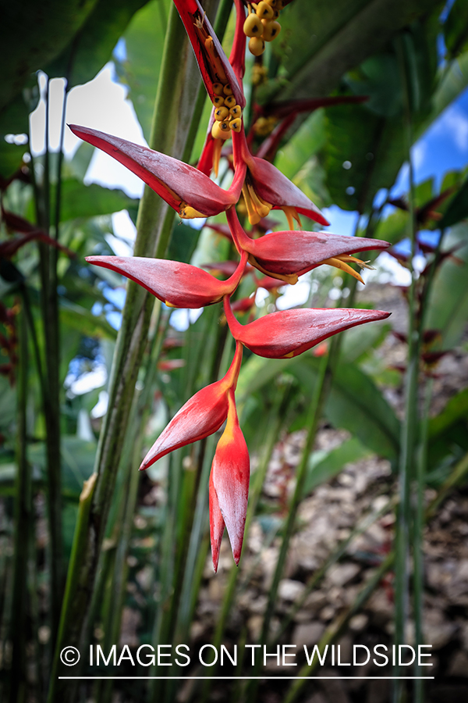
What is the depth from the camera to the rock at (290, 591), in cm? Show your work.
Opposite edges: (278, 590), (304, 590)
Physical size across the line of sight ≈ 8.8 cm
Size in pixels = 304 - 278 = 26 px
Focal length ≈ 400 px
Depth = focal length * physical size / size in pixels = 400 * 8.8 / 26 = 135.4 cm
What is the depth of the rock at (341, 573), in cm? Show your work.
Opposite edges: (327, 572), (359, 571)
Physical size across the line of sight ≈ 10.9 cm
Size in pixels = sqrt((359 - 327)^2 + (572 - 571)^2) = 32 px
Depth = focal length * physical size / size in pixels = 400 * 10.9 / 32 = 136.2 cm
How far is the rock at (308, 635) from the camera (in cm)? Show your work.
Opposite edges: (293, 634), (322, 634)
Physical size across the line of sight ≈ 8.7 cm
Size in pixels = 322 - 293 = 29 px
Depth = focal length * physical size / size in pixels = 400 * 8.7 / 29 = 120.0 cm
